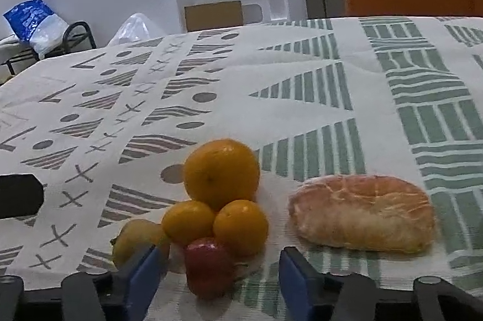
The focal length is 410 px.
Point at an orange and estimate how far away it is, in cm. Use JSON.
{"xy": [220, 172], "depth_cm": 19.3}
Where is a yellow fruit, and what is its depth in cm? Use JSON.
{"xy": [186, 223], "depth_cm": 18.6}
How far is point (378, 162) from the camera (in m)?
0.21
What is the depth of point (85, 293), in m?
0.08
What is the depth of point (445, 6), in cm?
55.7
